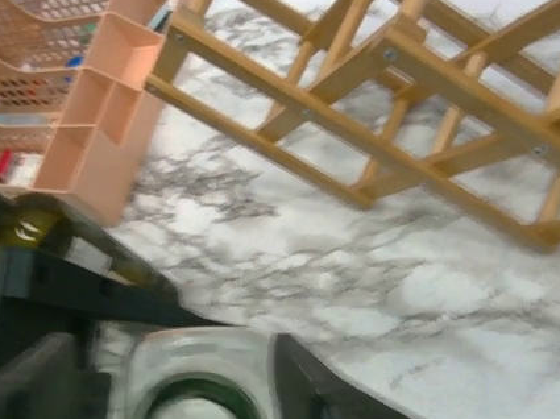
Find the left/right offset of the bottle at (32, 220) relative to the tips of the gripper. Roughly is fine.
=> Left 0.12 m.
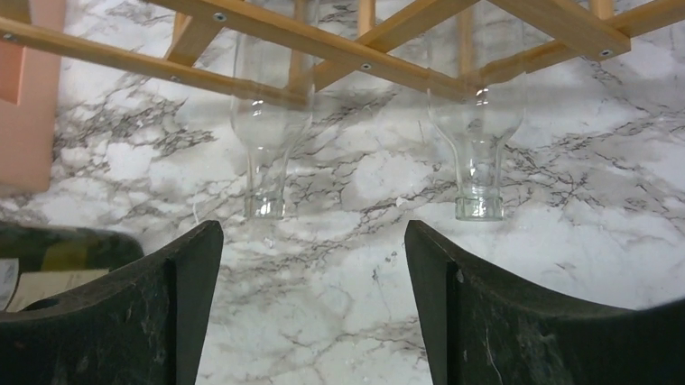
Find the left/right offset of the rack at (590, 32) relative to the tips of the gripper. Roughly is fine.
=> Right 0.16 m.
